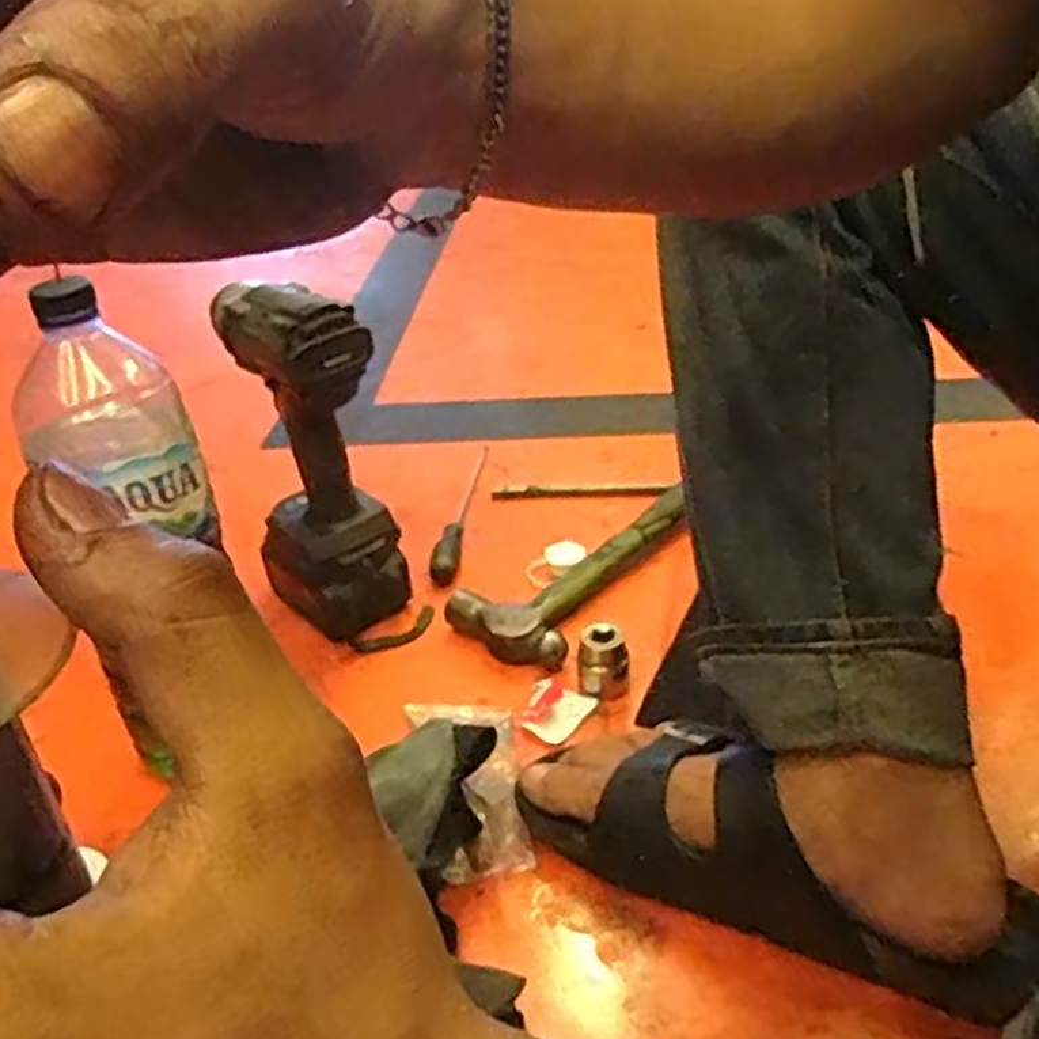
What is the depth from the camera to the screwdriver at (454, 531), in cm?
88.0
